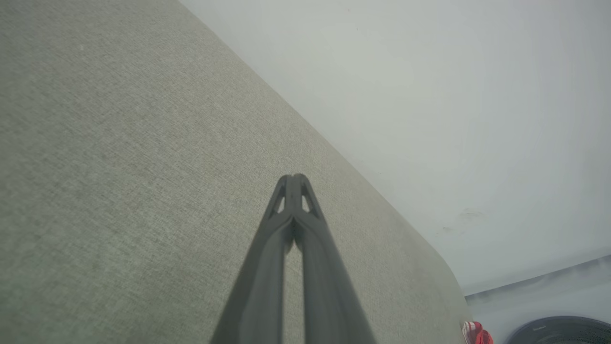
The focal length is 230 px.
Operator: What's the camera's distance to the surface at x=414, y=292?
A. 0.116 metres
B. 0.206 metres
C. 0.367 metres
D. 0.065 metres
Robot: C
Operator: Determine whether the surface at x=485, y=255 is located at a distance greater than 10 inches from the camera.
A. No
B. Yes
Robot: B
